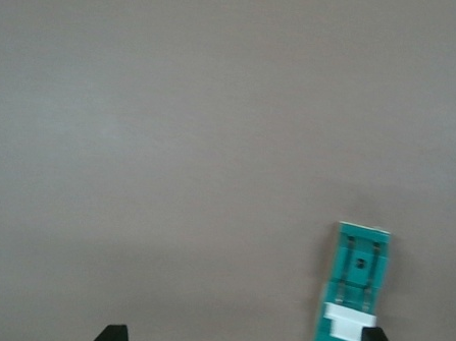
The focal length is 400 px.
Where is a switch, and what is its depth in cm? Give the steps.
Location: (352, 293)
Edges: (322, 287), (377, 300)
Span in the image = √((377 - 322)² + (300 - 287)²) = 57 px
True span ≈ 4.6 cm
Depth = focal length × true span / span in the image = 400 × 4.6 / 57 = 32.3 cm
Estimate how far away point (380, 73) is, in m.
0.372
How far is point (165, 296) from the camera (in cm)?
39.4
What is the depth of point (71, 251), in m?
0.407
